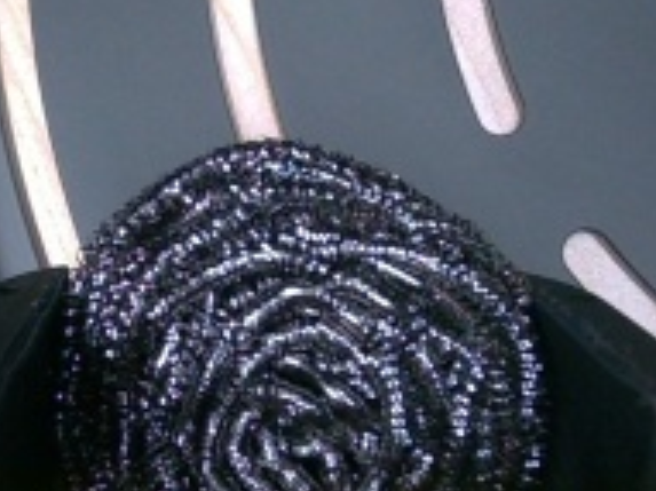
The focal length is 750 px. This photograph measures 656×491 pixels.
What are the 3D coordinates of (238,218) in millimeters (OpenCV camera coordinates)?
(-9, -3, 70)

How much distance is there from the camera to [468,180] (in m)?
0.136

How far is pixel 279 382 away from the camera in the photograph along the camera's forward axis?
6.7 cm

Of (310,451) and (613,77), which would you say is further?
(613,77)

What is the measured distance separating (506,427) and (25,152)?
0.097m

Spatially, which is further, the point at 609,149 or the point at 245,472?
the point at 609,149

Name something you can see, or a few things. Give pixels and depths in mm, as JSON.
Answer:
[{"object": "round steel-wool scourer", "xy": [300, 420], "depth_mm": 67}]

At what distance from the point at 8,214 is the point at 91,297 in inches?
2.66

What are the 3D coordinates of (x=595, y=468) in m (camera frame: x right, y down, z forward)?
(0.025, 0.021, 0.076)

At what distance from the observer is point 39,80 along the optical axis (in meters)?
0.130

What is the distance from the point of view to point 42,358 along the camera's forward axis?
0.076 m

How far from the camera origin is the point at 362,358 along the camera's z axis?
0.067m

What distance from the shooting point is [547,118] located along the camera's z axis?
0.137 m

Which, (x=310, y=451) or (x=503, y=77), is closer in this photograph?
(x=310, y=451)

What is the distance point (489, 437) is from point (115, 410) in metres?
0.034

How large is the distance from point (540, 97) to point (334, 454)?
0.297 ft

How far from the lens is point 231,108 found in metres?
0.133

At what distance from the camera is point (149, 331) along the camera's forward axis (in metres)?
0.068
